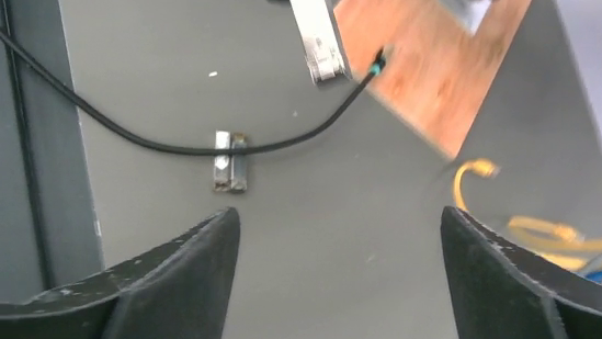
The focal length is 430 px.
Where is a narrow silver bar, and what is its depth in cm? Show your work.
Location: (313, 9)
Opposite edges: (298, 28), (335, 18)
Size in pixels = √((335 - 298)² + (28 - 18)²) = 38 px
Real size ≈ 1.5 cm
Depth = focal length × real size / size in pixels = 430 × 1.5 / 38 = 17.0 cm
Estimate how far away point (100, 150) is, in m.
0.359
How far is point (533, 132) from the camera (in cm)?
60.3
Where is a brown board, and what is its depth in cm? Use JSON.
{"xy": [440, 75], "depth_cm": 53.7}
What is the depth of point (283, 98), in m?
0.445
